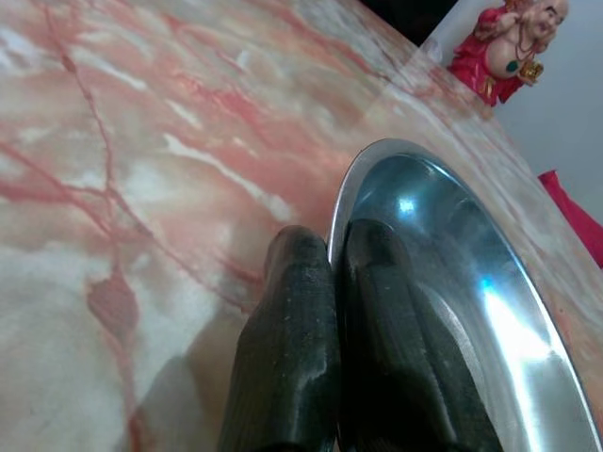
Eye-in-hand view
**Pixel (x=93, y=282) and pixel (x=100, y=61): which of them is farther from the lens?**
pixel (x=100, y=61)

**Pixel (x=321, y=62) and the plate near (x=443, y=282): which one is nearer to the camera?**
the plate near (x=443, y=282)

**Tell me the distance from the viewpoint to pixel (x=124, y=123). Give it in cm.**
about 17.1 cm

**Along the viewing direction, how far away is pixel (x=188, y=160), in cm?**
about 17.9 cm

